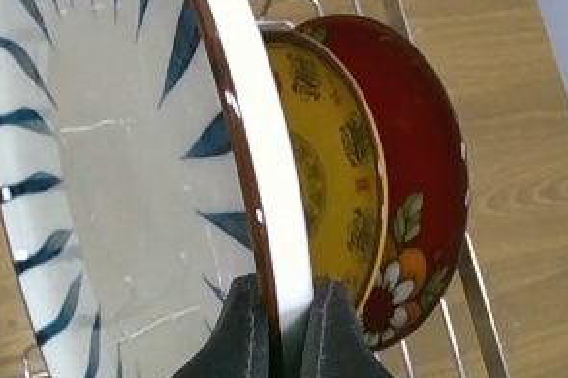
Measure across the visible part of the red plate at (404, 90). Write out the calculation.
Real size ≈ 13.1 cm
Edges: (367, 19), (430, 311)
Apparent size = sqrt((430 - 367)^2 + (311 - 19)^2) = 299 px
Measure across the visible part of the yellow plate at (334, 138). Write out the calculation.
Real size ≈ 11.2 cm
Edges: (311, 40), (366, 298)
Apparent size = sqrt((366 - 311)^2 + (298 - 40)^2) = 264 px
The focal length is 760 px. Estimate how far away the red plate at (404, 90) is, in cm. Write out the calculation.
Distance from the camera = focal length * real size / apparent size = 760 * 13.1 / 299 = 33.3 cm
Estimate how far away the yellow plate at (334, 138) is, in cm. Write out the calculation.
Distance from the camera = focal length * real size / apparent size = 760 * 11.2 / 264 = 32.2 cm
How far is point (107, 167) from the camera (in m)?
0.223
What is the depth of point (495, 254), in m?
0.504
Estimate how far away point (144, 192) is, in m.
0.205
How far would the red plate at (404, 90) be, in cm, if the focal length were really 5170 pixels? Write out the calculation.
Distance from the camera = focal length * real size / apparent size = 5170 * 13.1 / 299 = 226.5 cm
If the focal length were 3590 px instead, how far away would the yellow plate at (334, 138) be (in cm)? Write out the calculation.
Distance from the camera = focal length * real size / apparent size = 3590 * 11.2 / 264 = 152.3 cm
